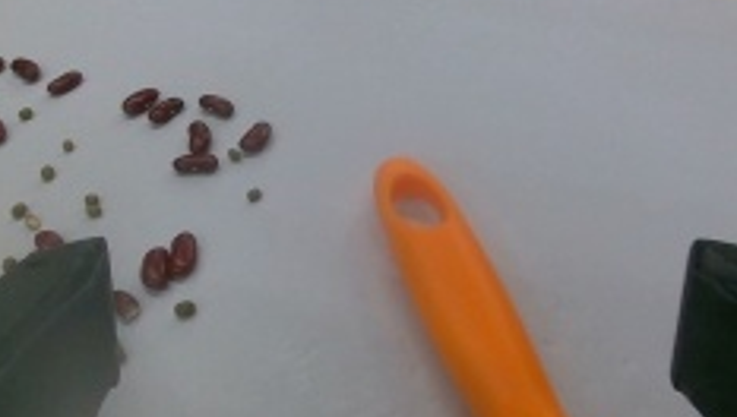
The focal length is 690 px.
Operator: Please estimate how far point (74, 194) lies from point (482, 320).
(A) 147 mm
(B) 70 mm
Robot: (A)
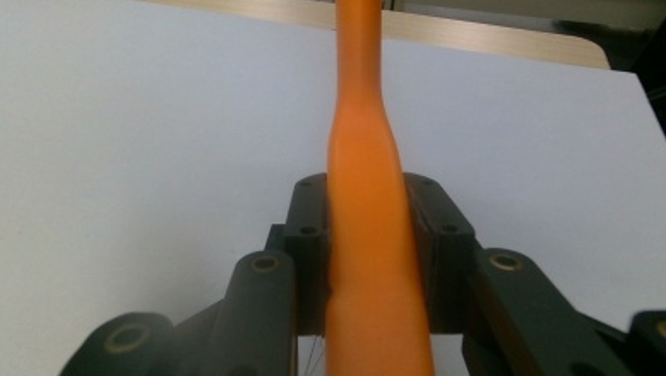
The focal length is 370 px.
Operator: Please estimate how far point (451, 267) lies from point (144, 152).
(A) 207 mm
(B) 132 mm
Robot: (A)
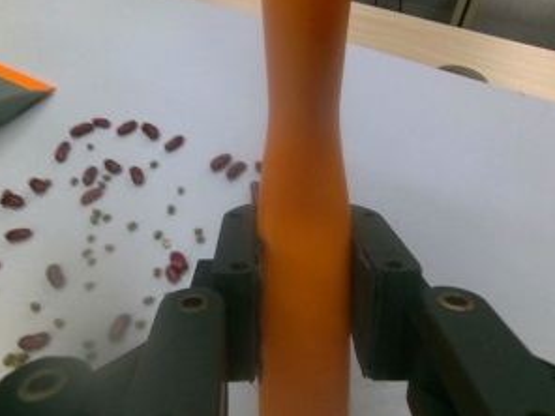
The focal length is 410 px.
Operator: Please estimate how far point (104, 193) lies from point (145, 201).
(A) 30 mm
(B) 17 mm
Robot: (A)
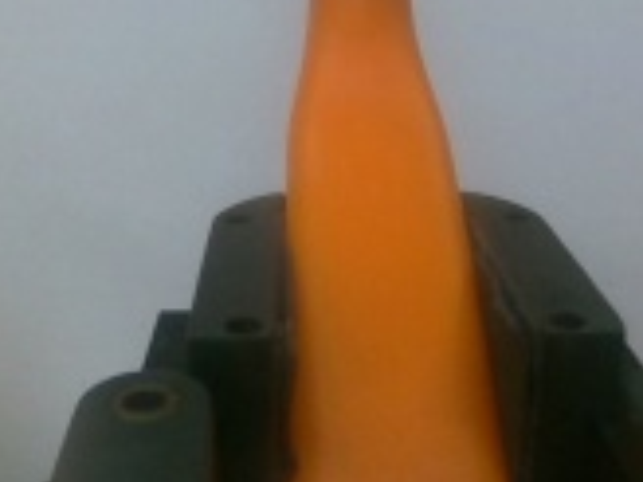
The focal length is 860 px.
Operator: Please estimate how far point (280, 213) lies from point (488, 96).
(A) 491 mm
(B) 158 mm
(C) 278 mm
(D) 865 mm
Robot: (B)
